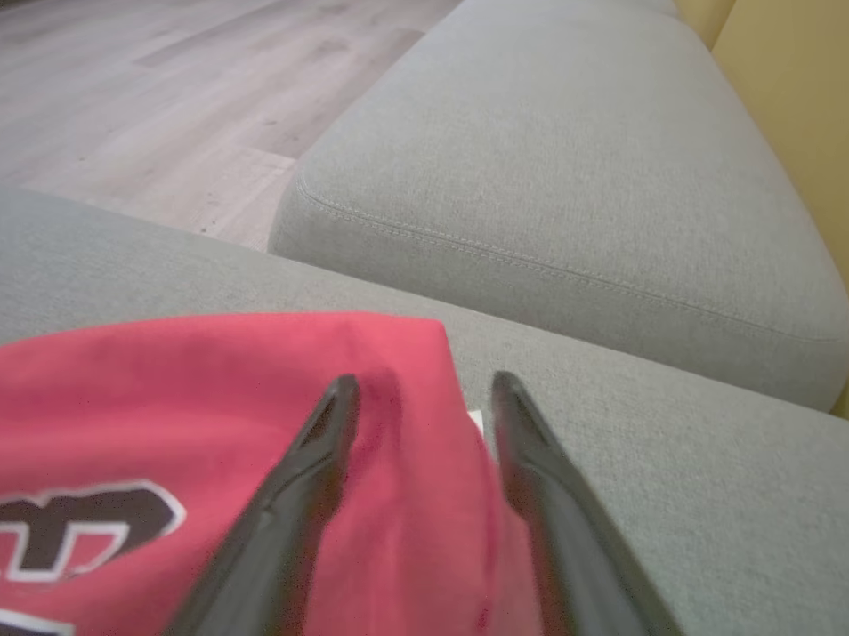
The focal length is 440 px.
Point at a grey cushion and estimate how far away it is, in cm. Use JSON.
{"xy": [545, 185], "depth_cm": 39.6}
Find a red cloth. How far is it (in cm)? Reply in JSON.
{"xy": [126, 456], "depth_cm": 12.9}
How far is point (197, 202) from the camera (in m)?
0.92
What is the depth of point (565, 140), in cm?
44.0
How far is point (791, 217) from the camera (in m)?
0.43
